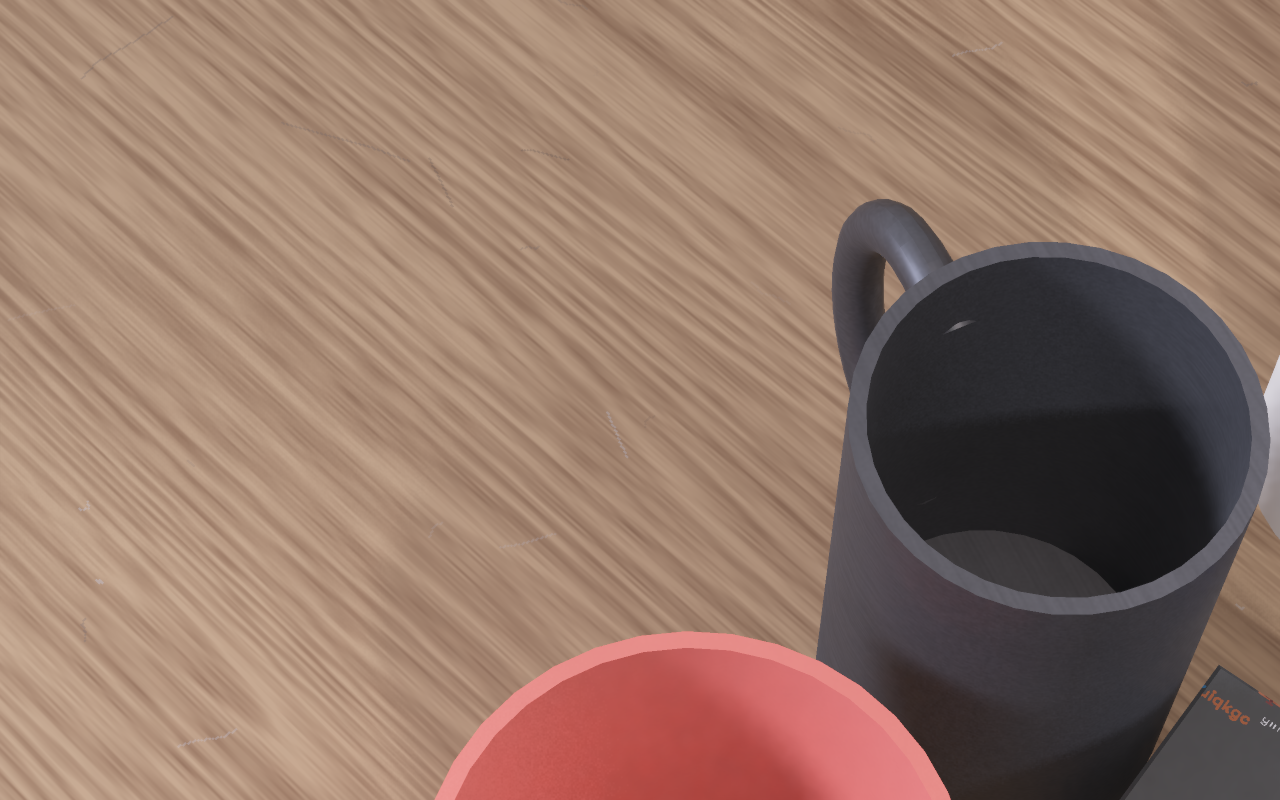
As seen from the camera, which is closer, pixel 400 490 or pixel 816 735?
pixel 816 735

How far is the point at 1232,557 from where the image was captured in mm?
471

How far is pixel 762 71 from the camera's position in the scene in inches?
25.04

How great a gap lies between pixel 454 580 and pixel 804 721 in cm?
11.3

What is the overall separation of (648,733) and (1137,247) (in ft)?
0.591

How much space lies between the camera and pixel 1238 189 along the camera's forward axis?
621 millimetres

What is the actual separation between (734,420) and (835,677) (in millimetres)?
126

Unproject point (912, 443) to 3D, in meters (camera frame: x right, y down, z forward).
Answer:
(0.051, 0.008, 0.532)

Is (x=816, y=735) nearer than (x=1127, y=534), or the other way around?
(x=816, y=735)

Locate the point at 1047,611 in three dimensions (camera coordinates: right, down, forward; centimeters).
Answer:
(6.4, 3.3, 45.3)

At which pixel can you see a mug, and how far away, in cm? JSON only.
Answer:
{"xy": [1032, 486], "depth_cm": 55.9}

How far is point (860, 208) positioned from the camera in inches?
20.47

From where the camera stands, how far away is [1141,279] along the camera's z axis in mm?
482

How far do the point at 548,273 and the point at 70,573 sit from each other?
0.389ft

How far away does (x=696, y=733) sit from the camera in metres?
0.501

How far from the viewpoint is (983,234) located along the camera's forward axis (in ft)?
2.021

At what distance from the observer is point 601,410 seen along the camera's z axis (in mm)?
596

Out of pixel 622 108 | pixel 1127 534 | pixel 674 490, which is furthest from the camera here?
pixel 622 108
